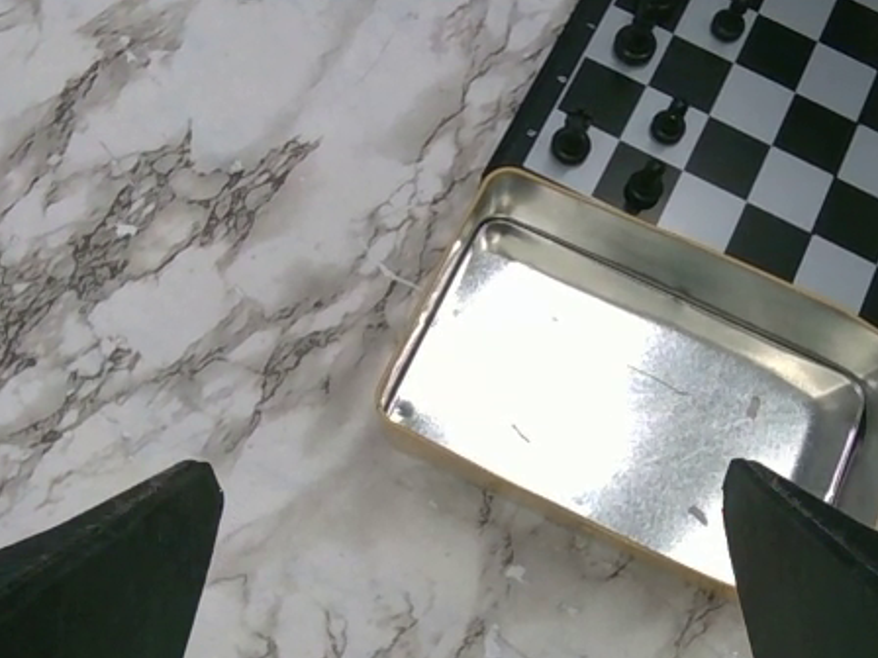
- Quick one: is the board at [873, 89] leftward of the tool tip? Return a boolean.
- false
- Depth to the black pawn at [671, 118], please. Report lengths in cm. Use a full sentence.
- The range from the camera to the black pawn at [671, 118] is 37.9 centimetres.
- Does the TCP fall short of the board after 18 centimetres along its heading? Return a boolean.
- true
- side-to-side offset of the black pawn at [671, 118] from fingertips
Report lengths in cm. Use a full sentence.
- The sideways correction needed to align the end effector with the black pawn at [671, 118] is 8.1 centimetres to the right.
